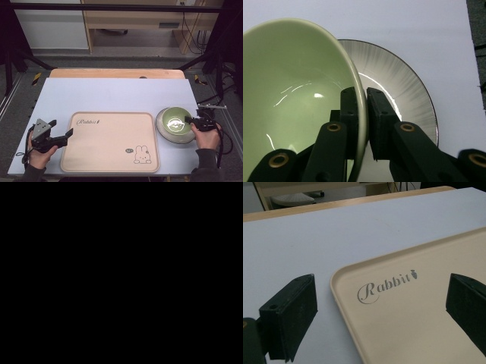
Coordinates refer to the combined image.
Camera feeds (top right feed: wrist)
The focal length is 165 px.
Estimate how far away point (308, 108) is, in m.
0.173
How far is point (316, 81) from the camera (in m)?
0.172
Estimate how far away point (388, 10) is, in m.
0.214
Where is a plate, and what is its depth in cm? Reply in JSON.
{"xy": [398, 83], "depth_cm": 16.0}
